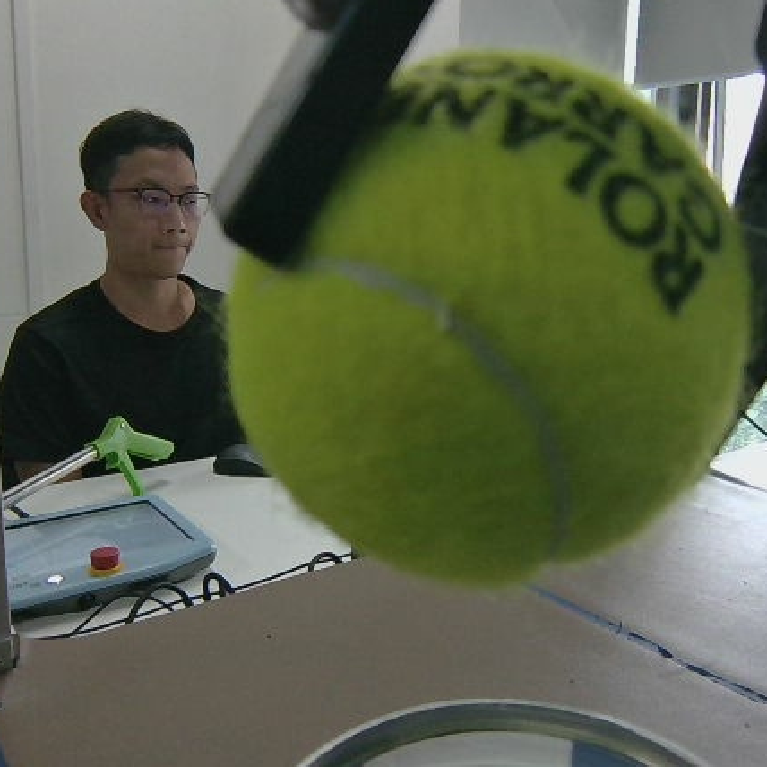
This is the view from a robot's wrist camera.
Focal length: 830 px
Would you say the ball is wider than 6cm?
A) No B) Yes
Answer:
B)
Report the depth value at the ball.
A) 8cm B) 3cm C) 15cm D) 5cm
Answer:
C)
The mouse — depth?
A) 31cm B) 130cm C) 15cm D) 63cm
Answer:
B)
